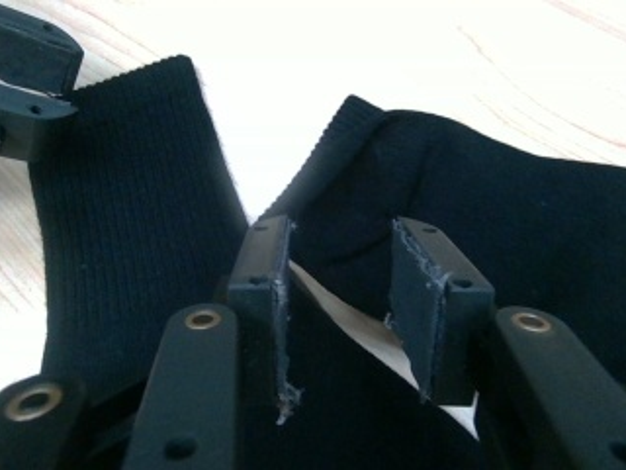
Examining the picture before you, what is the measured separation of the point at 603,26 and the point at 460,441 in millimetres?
191

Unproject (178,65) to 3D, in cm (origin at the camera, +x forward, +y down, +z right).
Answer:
(18.0, -7.3, -5.8)

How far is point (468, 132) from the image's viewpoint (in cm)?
16.2

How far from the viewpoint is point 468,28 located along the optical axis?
7.51 inches

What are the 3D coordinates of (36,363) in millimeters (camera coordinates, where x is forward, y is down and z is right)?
(137, 42, -92)

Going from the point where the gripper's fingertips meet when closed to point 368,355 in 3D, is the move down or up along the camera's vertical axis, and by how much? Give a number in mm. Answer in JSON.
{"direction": "down", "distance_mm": 28}

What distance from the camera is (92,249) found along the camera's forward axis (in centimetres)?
14.8

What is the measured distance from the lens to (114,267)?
0.15 meters

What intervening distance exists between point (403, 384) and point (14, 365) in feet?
0.41

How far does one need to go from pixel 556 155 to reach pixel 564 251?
0.05 metres

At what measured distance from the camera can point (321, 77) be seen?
0.593 feet

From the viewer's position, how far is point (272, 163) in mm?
165

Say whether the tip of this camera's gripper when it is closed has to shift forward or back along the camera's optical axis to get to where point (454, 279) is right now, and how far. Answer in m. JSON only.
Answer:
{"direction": "back", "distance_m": 0.038}

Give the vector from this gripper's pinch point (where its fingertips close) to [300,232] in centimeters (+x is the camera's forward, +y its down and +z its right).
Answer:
(3.2, -0.7, -0.9)

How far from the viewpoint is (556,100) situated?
0.18m

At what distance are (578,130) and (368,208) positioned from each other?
96 mm

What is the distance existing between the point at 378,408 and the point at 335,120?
110 millimetres

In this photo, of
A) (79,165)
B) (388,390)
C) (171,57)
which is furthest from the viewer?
(171,57)

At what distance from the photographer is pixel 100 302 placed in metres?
0.14

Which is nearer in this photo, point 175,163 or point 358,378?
point 358,378

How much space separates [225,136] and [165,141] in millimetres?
24

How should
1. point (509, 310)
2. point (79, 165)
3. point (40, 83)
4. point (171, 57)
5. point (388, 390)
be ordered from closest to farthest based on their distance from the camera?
point (509, 310) < point (388, 390) < point (40, 83) < point (79, 165) < point (171, 57)

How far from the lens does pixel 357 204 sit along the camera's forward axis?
0.14m

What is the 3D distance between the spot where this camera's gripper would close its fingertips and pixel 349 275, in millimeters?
25

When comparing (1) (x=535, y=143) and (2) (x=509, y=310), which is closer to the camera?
(2) (x=509, y=310)

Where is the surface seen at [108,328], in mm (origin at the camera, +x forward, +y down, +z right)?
(138, 31, -68)
